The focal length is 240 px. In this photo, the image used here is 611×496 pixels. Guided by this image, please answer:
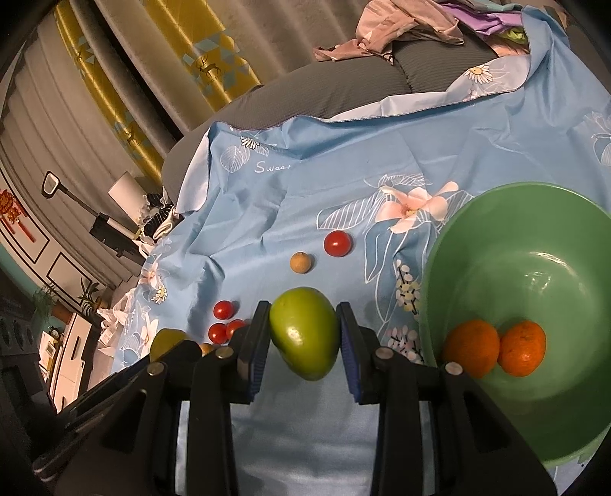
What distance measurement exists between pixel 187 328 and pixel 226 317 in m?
0.060

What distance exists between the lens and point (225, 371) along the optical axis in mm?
71

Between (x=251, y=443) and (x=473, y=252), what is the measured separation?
0.269 m

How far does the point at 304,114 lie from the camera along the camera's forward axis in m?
0.466

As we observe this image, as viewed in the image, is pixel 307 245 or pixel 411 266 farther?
pixel 307 245

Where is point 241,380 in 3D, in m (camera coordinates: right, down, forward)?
(-0.022, 0.044, 0.068)

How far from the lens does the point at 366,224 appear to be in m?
0.272

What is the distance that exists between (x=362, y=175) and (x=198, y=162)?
0.445 m

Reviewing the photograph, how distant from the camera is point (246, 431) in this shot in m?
0.176

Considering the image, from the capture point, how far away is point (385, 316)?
0.671 ft

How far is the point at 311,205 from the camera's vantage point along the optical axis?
14.22 inches

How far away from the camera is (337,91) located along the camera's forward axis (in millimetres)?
439

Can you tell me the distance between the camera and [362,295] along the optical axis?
0.234 meters

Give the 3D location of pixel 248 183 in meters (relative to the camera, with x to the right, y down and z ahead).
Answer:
(-0.141, -0.158, 0.535)

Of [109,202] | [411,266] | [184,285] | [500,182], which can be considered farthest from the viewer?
[109,202]

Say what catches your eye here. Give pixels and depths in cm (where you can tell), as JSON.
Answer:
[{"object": "lamp", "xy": [125, 190], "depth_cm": 91.1}, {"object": "green bowl", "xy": [534, 237]}, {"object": "brighter green mango", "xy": [305, 332], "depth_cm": 9.4}]

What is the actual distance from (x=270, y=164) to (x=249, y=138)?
0.088 m

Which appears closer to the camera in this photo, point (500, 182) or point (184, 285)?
point (500, 182)
